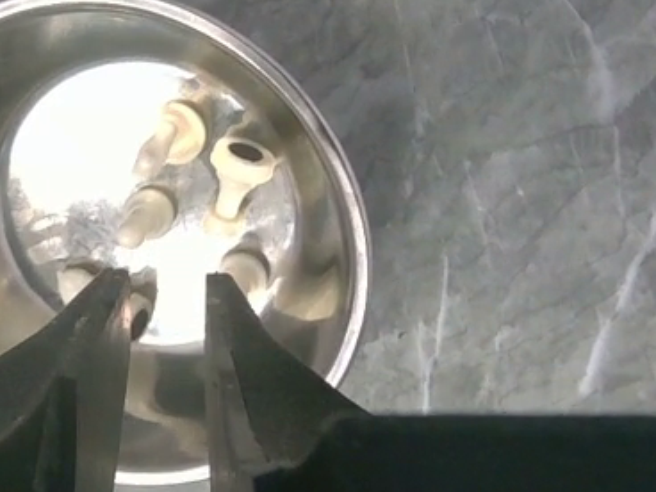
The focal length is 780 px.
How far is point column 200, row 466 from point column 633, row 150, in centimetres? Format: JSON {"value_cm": 14.5}
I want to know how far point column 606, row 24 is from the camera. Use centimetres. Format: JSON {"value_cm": 20.4}
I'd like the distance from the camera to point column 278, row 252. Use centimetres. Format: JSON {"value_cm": 23.2}
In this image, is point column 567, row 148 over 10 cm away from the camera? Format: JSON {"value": true}
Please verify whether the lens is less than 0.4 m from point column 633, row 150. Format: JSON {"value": true}
